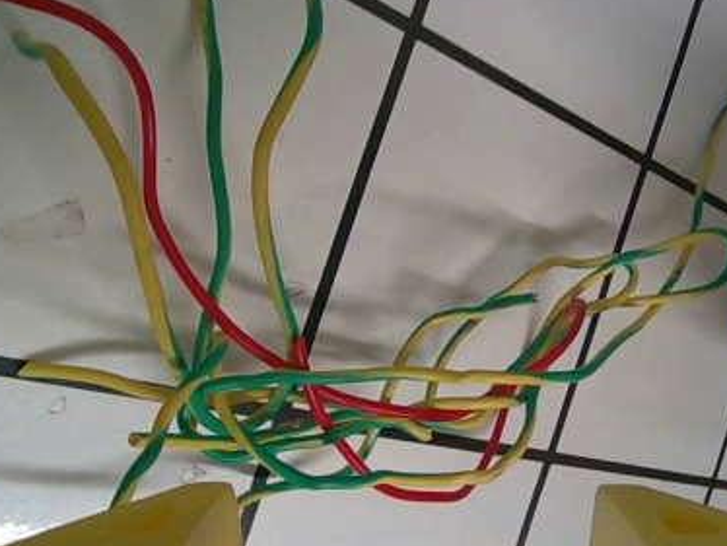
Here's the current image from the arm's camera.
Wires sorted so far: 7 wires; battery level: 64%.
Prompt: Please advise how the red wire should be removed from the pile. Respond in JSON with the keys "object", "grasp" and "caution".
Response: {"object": "red wire", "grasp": "Pinch it gently on a section that lies clear of the other wires.", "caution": "Pull slowly and loosen any overlapping wires first, so that the tangle does not tighten."}

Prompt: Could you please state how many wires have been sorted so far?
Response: So far, 7 wires have been sorted.

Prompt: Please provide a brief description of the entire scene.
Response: Several flexible wires lie in a loose tangle on a pale tiled floor with dark grout lines. Most of them are striped in green and yellow, while a red one winds through the pile. Two yellow gripper fingers are visible at the bottom edge of the view.

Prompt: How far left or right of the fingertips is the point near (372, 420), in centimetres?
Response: Left by 1.0 cm.

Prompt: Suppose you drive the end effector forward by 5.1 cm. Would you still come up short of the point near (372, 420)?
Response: Yes.

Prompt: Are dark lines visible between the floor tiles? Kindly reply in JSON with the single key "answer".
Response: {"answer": "yes"}

